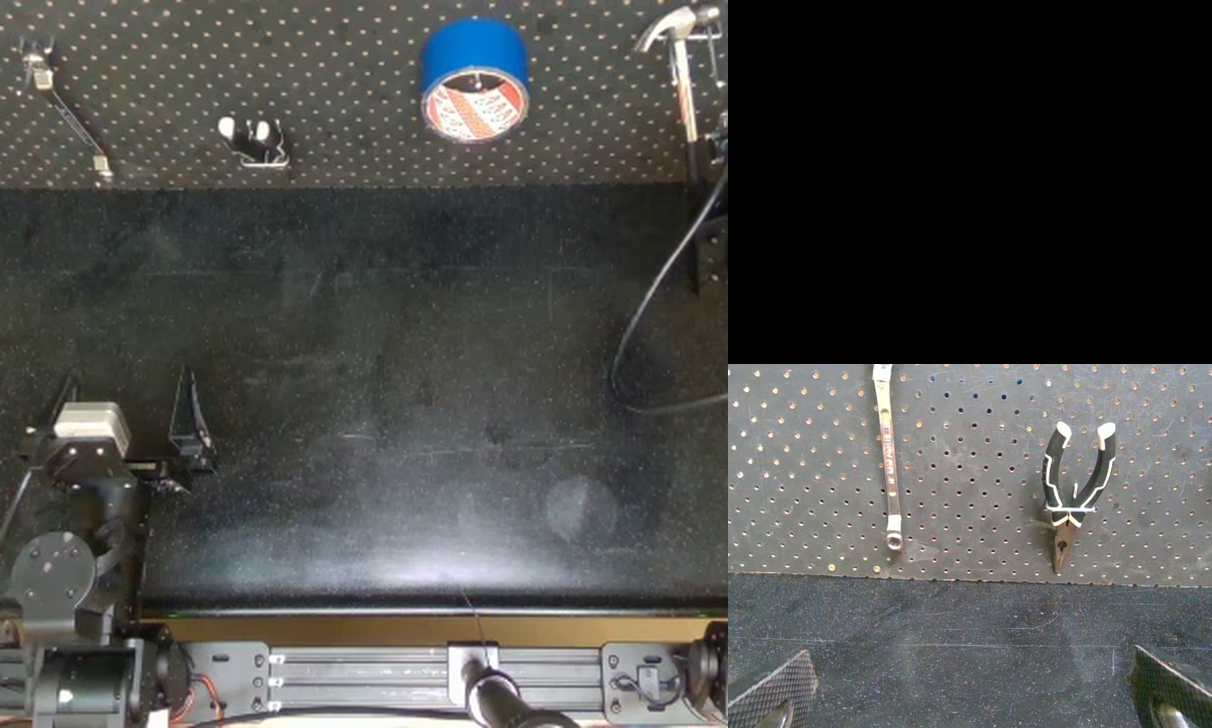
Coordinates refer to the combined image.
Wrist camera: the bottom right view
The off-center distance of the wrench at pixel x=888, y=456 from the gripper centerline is 8.8 cm to the left.
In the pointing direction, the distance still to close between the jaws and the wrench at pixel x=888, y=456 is 24.1 cm.
